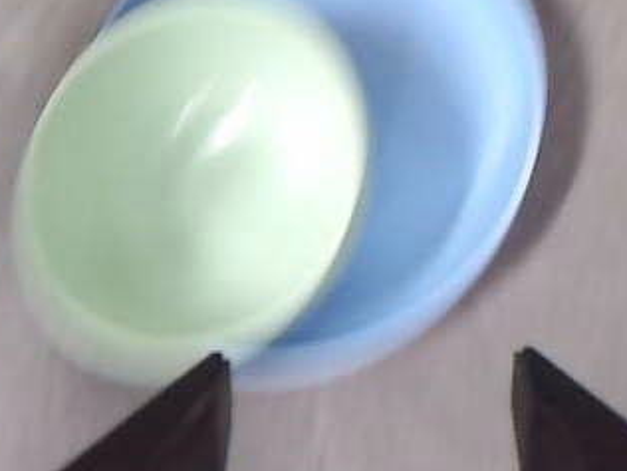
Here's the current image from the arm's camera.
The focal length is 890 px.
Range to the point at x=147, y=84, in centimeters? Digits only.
35.2
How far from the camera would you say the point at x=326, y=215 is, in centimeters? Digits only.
32.3
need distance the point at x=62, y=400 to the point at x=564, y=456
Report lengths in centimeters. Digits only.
31.6
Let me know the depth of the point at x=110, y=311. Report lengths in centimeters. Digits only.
33.6
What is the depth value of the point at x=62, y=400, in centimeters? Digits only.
38.1
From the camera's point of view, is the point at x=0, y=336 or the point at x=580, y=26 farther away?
point at x=0, y=336
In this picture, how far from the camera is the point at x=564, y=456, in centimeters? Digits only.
9.7
